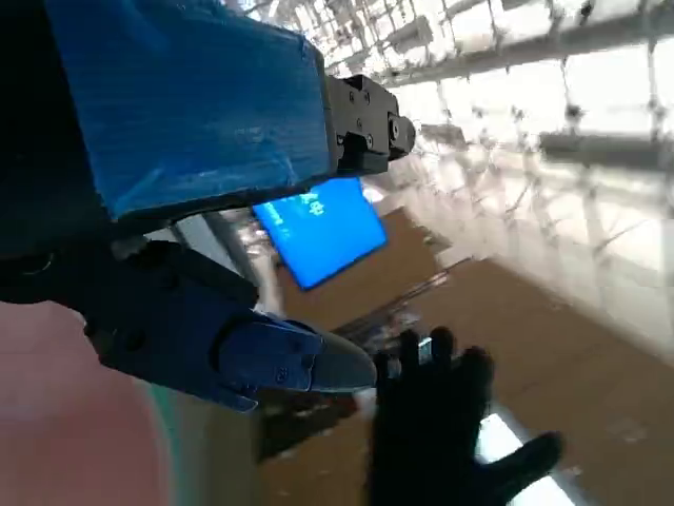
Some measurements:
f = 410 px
Which has the larger depth value, pixel (x=295, y=214) or pixel (x=333, y=477)?
Pixel (x=333, y=477).

What's the length of the vector from pixel (x=333, y=477) to pixel (x=17, y=322)? Round it.
215 cm.

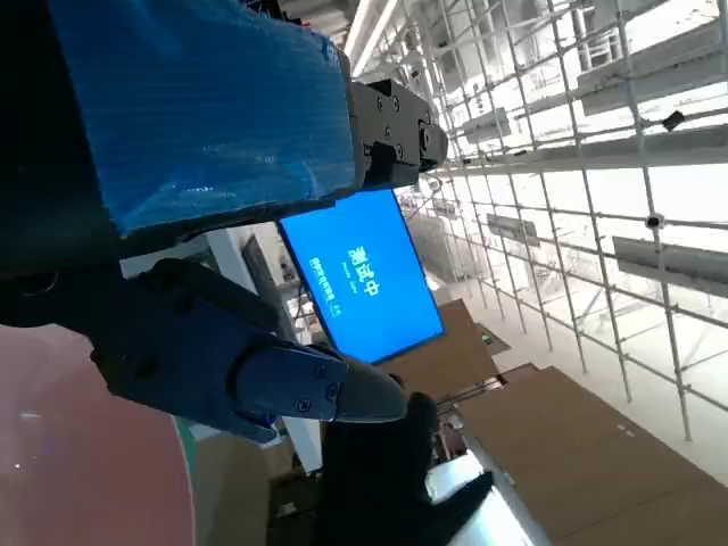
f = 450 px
Which has the larger depth value, pixel (x=438, y=243) or pixel (x=427, y=309)?
Pixel (x=438, y=243).

What's the length of the vector from pixel (x=410, y=347) to pixel (x=438, y=243)? Round it.
430 cm.

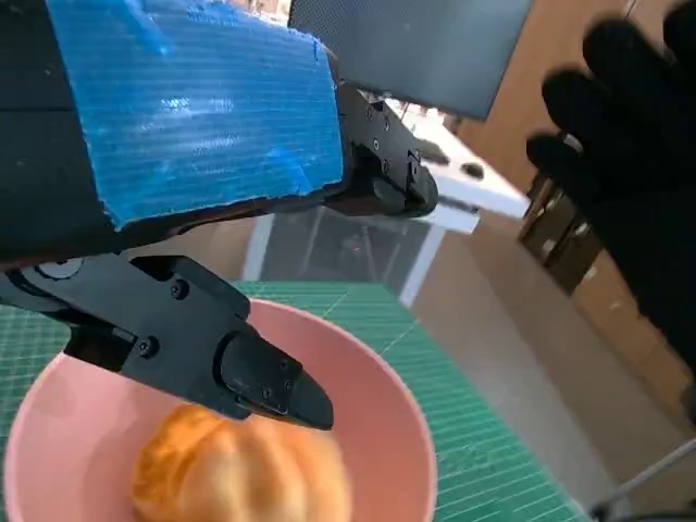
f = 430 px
Which has the larger depth value, pixel (x=444, y=301) or pixel (x=409, y=463)?
Pixel (x=444, y=301).

What's the length of the vector from pixel (x=566, y=249) to pixel (x=311, y=355)? Round it.
238 cm.

